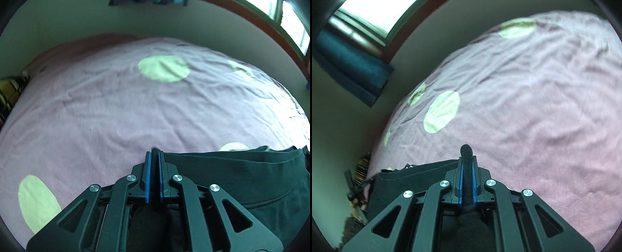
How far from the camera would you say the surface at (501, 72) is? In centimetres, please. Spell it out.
Seventeen centimetres.
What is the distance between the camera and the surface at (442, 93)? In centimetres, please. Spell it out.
Twenty-five centimetres.
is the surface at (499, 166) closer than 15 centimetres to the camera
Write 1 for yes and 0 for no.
1
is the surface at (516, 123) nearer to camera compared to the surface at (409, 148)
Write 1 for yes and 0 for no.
1
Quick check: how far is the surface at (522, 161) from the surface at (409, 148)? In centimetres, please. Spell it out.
Twenty-four centimetres.
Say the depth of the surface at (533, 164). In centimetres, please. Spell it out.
Nine centimetres.
